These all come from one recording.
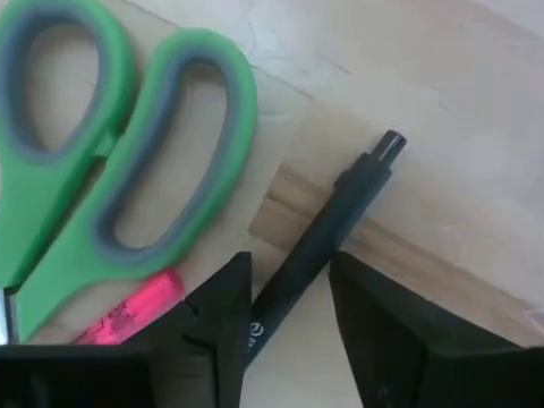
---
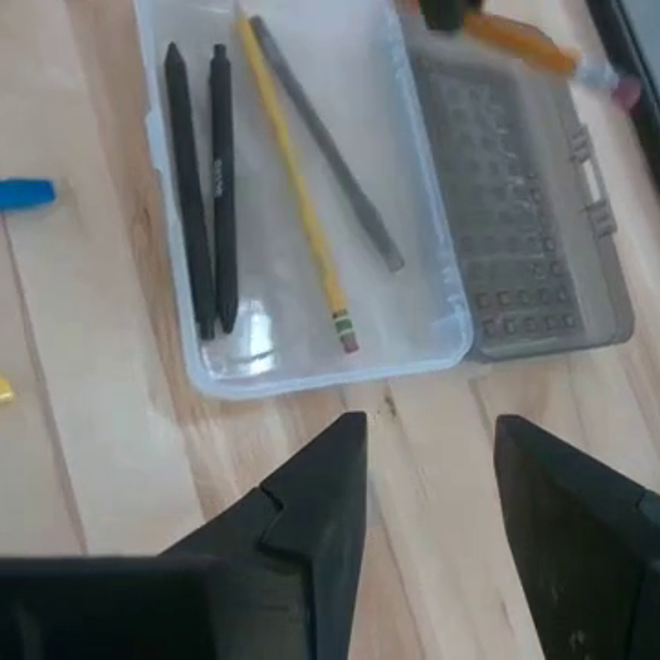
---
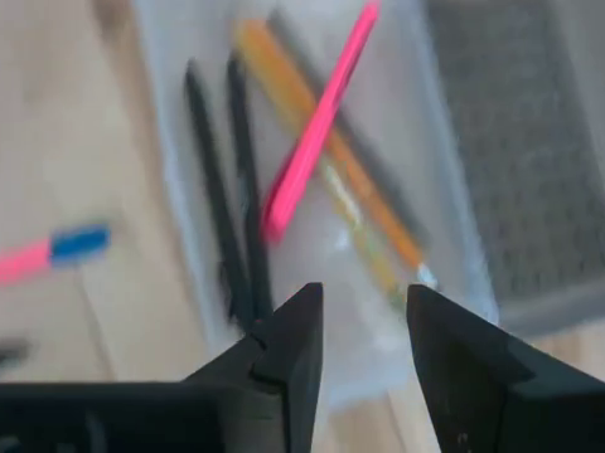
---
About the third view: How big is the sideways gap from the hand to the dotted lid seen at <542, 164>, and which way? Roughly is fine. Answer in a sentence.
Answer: Laterally, the dotted lid seen at <542, 164> lies away from the gripper tips by 12 cm right.
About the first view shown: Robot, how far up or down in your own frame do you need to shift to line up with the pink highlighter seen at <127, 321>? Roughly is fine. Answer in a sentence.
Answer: In the gripper's frame, the pink highlighter seen at <127, 321> sits relative to its pointing line, up or down, at 1 cm down.
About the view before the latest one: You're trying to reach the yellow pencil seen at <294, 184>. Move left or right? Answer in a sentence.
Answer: In the photo, the yellow pencil seen at <294, 184> is found to the left of the gripper.
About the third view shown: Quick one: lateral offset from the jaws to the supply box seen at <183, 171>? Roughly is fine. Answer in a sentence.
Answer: The left-right offset of the supply box seen at <183, 171> with respect to the end effector is 8 cm left.
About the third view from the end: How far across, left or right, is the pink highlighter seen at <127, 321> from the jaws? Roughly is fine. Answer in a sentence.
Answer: Seen from the wrist camera, the pink highlighter seen at <127, 321> is offset from the fingertips by 5 cm left.
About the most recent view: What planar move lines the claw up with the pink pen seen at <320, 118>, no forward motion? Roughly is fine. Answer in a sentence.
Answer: For a straight-on approach to the pink pen seen at <320, 118>, shift the end effector 1 cm left and 4 cm up.
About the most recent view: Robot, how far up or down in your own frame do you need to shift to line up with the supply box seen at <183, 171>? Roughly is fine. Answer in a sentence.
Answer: On the wrist cam picture, the supply box seen at <183, 171> is away from where the fingers aim, vertically, by 1 cm up.
